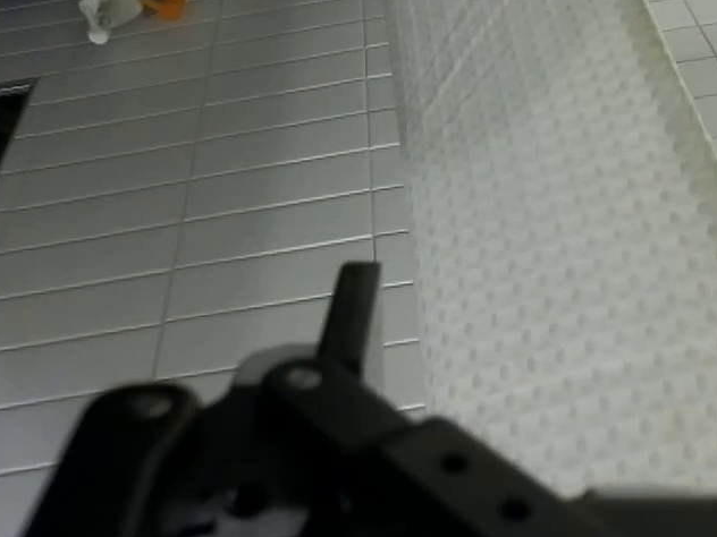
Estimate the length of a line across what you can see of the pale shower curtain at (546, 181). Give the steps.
True size ≈ 11.1 cm
Endpoints: (414, 244), (696, 112)
Size in pixels = √((696 - 414)² + (244 - 112)²) = 311 px
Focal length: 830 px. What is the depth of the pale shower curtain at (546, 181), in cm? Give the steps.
Distance = focal length × true size / size in pixels = 830 × 11.1 / 311 = 29.6 cm
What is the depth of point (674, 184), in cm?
27.8
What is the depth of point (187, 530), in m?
0.106
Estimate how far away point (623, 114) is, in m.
0.304
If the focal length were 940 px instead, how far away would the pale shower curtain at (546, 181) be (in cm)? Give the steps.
Distance = focal length × true size / size in pixels = 940 × 11.1 / 311 = 33.5 cm
